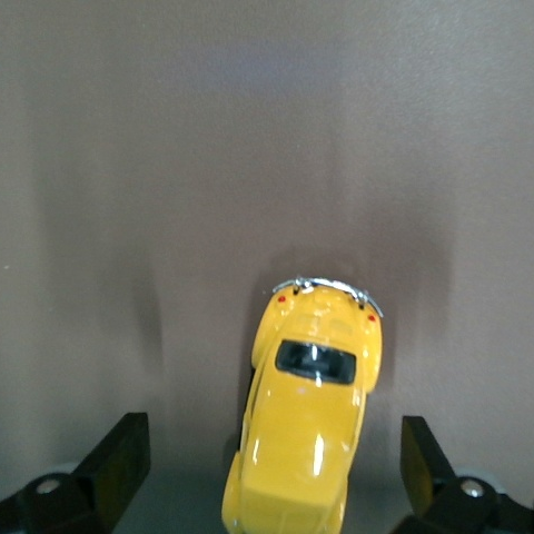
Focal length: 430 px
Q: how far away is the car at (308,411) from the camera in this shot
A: 137 mm
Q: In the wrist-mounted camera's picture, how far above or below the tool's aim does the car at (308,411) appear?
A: Up 17 mm
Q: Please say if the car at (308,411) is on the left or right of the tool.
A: Right
